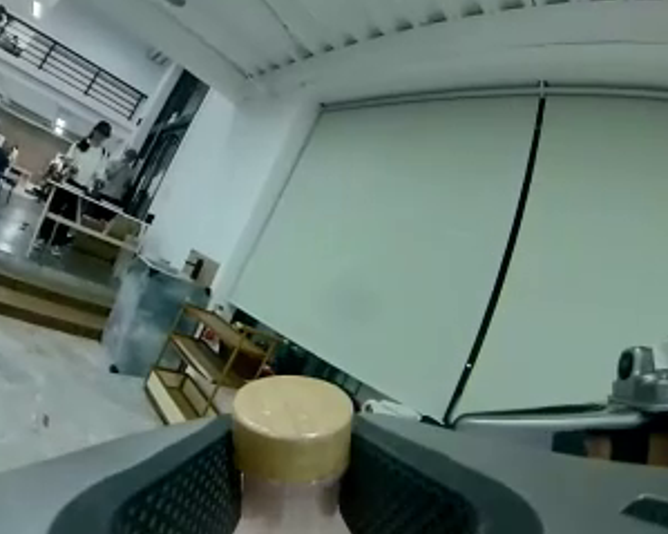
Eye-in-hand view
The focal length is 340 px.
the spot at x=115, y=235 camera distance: 3.3 m.
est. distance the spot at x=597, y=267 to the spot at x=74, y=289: 3.5 m.
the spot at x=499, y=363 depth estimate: 1.4 m.
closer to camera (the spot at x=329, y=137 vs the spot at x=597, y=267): The spot at x=597, y=267.
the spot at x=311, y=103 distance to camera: 2.6 m.
